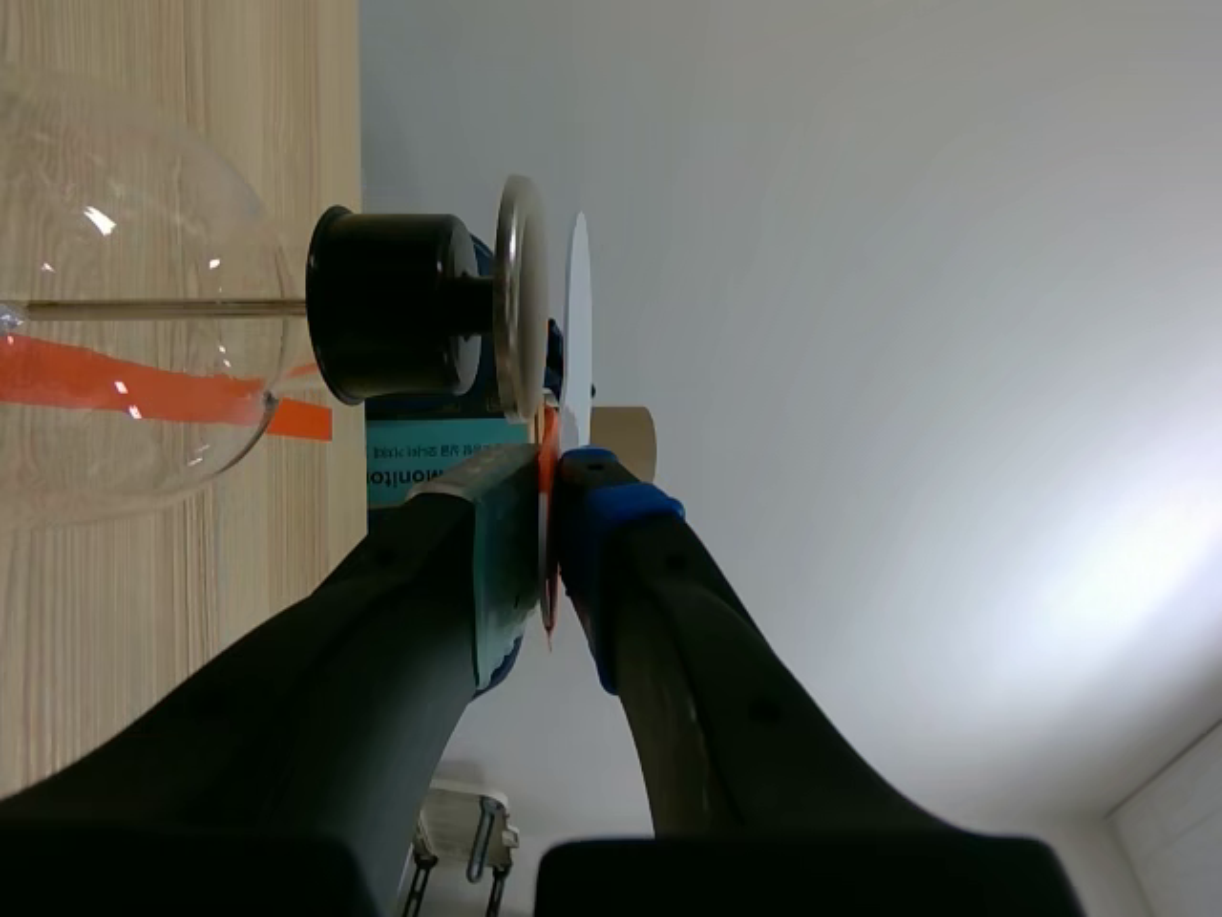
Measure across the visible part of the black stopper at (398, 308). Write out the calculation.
Real size ~ 3.4 cm
Opposite edges: (392, 391), (406, 216)
Size in pixels = sqrt((406 - 392)**2 + (391 - 216)**2) = 176 px
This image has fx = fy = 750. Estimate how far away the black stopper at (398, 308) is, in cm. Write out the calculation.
Depth = focal length * real size / size in pixels = 750 * 3.4 / 176 = 14.5 cm
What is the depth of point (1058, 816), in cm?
226.3
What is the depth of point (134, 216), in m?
0.264
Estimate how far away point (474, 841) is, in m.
1.868
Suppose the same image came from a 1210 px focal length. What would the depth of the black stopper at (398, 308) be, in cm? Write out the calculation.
Depth = focal length * real size / size in pixels = 1210 * 3.4 / 176 = 23.4 cm
